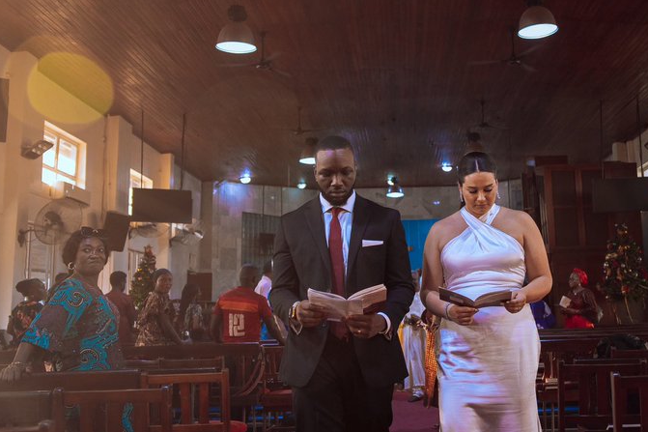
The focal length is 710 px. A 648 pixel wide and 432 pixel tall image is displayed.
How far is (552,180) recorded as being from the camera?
48.4 feet

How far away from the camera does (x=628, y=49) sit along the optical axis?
10710 millimetres

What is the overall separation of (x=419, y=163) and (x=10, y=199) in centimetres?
1179

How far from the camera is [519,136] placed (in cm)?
1675

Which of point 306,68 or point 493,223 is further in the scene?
point 306,68

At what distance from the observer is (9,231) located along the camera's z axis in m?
11.0

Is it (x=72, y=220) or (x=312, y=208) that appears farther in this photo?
(x=72, y=220)

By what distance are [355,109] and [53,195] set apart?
5.76 meters

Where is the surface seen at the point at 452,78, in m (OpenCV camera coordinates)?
(2.28, -2.42, 12.33)

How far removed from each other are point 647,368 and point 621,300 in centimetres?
1143

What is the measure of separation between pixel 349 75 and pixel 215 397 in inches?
302

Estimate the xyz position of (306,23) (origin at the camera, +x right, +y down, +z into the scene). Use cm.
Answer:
(-23, -268, 993)

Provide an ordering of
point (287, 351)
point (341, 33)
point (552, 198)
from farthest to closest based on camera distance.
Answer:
point (552, 198), point (341, 33), point (287, 351)

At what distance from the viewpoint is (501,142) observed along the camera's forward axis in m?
17.4

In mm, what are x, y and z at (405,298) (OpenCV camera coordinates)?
(340, 338, 2937)

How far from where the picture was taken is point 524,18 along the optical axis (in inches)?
274

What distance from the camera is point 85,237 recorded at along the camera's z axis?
12.5ft

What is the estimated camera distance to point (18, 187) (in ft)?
36.4

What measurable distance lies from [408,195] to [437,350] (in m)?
21.0

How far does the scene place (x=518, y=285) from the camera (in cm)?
303

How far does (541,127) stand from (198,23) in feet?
29.2

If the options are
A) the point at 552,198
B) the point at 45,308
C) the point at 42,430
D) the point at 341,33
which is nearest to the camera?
the point at 42,430

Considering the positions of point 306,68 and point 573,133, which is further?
point 573,133
